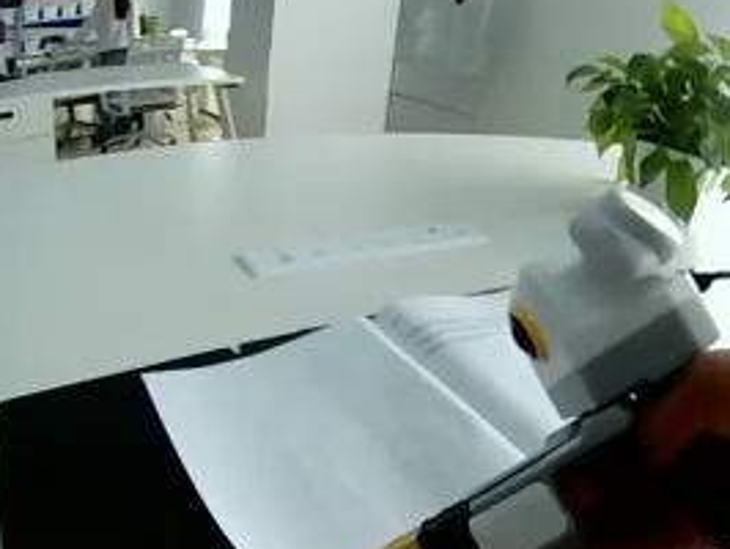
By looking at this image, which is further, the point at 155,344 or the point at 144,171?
the point at 144,171

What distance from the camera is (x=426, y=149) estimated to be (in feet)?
3.816

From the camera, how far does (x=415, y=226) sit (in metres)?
0.706

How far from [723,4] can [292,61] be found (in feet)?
6.853

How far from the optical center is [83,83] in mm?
2197

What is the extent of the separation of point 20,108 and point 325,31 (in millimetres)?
1545

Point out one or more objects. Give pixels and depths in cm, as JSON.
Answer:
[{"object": "potted plant", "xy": [687, 111], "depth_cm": 79.4}]

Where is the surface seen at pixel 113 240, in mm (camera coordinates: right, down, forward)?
(-281, -45, 608)

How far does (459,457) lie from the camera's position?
1.056ft

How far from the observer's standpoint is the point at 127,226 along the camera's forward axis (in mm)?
648

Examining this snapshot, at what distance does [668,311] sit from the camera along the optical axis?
19.3 cm

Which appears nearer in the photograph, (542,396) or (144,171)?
(542,396)

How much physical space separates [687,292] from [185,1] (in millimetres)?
7681

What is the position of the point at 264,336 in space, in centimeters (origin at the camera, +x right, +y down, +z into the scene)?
(-7.8, 4.7, 44.4)

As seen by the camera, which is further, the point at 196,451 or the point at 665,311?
the point at 196,451

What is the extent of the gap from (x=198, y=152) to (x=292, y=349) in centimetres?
68.9

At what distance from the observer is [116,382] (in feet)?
1.220

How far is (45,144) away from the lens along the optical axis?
200.9 centimetres
